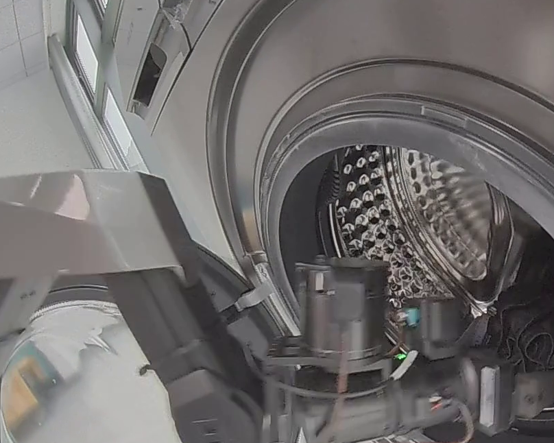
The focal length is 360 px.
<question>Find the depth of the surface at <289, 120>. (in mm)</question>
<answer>226 millimetres from the camera.</answer>
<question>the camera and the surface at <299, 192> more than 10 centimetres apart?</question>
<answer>Yes.</answer>
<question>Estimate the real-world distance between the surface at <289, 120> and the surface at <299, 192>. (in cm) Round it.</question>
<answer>They're about 7 centimetres apart.</answer>
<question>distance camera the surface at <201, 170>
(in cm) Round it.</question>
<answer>It's about 36 centimetres away.</answer>
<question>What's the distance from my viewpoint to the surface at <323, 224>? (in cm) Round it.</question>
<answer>Approximately 36 centimetres.</answer>
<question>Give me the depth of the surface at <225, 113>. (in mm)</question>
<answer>Roughly 277 millimetres.</answer>
